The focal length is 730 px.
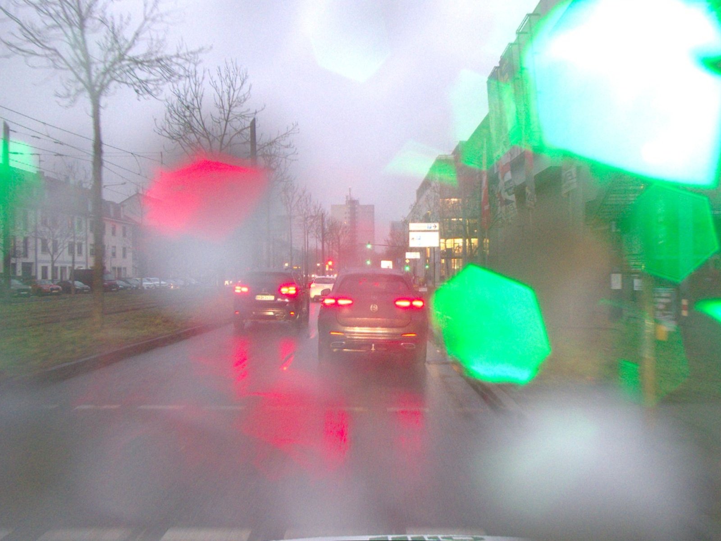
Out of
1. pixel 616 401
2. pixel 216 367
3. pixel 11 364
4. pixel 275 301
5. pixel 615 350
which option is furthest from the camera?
pixel 275 301

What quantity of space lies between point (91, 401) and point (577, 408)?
5.86m

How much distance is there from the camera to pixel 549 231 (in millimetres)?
58957

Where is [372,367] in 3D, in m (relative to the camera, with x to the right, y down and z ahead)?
(0.19, 1.45, 11.43)

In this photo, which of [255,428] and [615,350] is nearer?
[255,428]

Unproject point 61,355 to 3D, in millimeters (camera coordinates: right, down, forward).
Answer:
(-4963, 1338, 12309)

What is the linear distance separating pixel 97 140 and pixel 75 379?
6864 mm

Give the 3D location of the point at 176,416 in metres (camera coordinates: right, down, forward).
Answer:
(-1.96, 1.49, 7.88)

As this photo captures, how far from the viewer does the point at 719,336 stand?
14.9 metres

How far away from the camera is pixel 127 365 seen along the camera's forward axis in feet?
40.4

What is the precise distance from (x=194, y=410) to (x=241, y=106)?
23358mm

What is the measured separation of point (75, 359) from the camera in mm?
11748

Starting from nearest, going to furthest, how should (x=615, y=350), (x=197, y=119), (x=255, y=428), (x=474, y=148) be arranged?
1. (x=255, y=428)
2. (x=615, y=350)
3. (x=197, y=119)
4. (x=474, y=148)

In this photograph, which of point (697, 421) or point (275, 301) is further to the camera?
point (275, 301)

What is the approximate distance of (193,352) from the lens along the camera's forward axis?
1424 centimetres

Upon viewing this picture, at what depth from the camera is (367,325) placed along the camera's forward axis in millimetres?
11524

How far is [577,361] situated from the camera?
1174 centimetres

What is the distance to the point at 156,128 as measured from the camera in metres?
30.3

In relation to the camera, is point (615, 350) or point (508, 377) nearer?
point (508, 377)

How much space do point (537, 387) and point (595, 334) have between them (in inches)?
260

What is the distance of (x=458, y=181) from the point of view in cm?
4227

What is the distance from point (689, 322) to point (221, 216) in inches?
766

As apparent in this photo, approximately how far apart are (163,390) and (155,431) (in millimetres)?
2695
